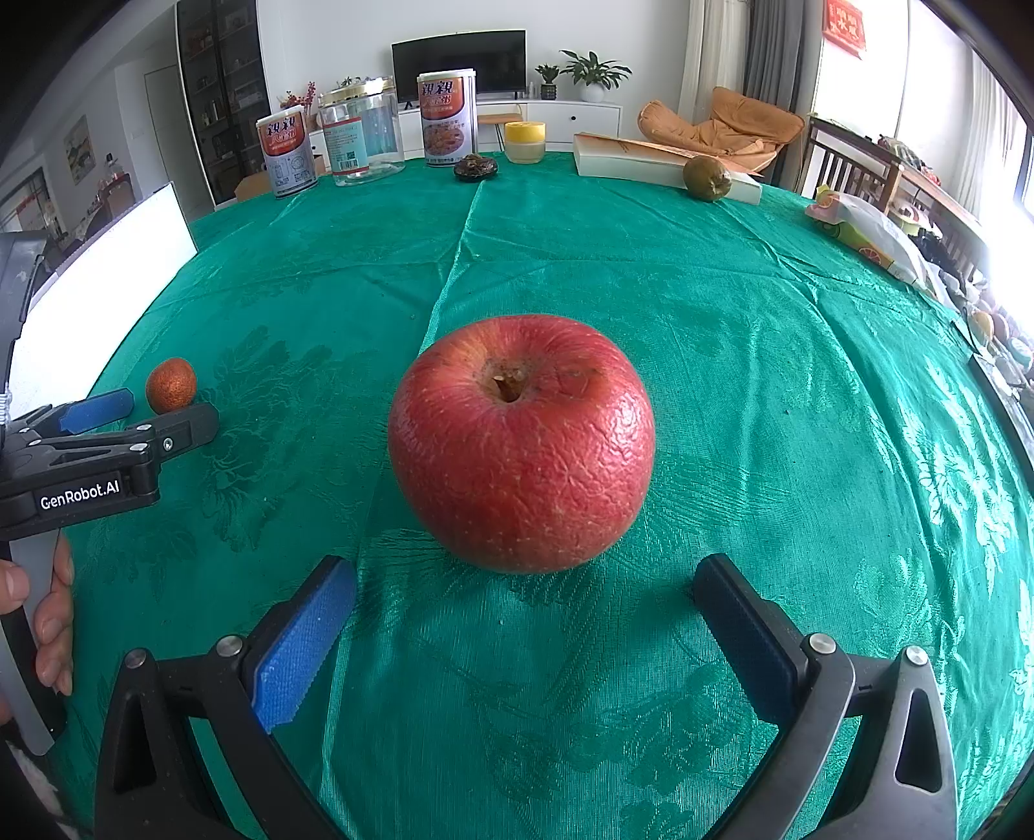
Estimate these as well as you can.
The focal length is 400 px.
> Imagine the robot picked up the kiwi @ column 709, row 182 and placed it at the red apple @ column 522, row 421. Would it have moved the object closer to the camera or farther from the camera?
closer
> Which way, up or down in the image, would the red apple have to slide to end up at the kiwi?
up
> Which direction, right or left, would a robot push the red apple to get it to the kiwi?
right
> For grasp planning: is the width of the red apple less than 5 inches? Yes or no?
yes
